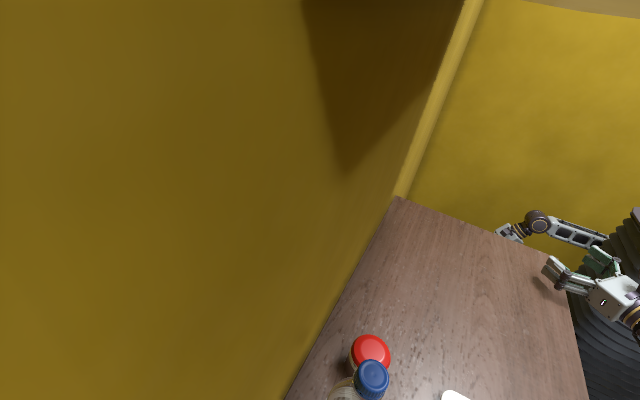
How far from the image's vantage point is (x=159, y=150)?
85mm

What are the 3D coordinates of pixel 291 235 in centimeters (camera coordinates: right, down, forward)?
(-1.9, 2.4, 21.3)

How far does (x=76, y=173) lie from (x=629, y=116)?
72.32 inches

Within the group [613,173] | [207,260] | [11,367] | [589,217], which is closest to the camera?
[11,367]

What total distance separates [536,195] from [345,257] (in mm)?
1533

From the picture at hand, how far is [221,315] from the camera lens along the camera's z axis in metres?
0.161

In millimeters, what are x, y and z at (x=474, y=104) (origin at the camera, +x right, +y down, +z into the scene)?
(750, -464, 1520)

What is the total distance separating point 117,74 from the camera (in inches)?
2.64

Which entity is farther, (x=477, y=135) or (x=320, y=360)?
(x=477, y=135)

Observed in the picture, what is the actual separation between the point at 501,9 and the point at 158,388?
5.513 feet

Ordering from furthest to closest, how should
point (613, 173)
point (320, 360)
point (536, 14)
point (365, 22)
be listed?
point (613, 173)
point (536, 14)
point (320, 360)
point (365, 22)

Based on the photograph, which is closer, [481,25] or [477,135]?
[481,25]

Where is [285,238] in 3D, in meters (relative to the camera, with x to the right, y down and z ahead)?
(-0.023, 0.025, 0.205)

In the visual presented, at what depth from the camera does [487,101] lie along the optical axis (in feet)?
4.887

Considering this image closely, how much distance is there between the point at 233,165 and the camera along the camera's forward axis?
11.9 centimetres

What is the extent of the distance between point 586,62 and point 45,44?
174.0 cm

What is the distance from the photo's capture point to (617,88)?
126.5cm

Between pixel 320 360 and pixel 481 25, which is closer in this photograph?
pixel 320 360

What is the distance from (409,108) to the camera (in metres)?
0.504

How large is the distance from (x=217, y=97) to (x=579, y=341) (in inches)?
51.28

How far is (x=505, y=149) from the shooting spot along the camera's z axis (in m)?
1.555

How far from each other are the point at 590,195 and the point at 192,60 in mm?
1928

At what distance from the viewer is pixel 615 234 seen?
985mm
